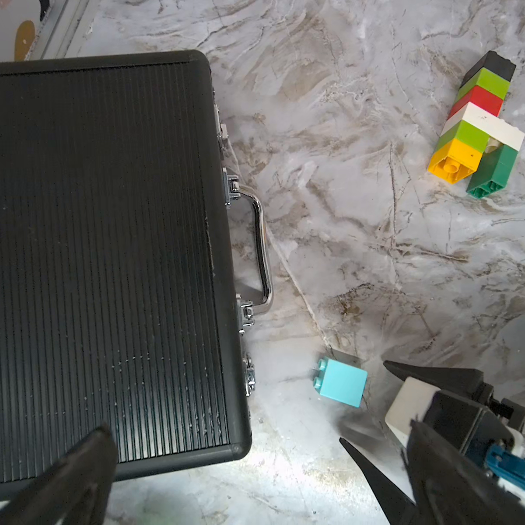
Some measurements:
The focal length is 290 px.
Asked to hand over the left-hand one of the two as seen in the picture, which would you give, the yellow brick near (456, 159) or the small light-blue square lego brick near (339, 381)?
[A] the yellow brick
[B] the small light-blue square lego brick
[B] the small light-blue square lego brick
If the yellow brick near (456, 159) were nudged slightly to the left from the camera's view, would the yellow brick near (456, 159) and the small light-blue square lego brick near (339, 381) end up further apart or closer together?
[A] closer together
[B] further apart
[A] closer together
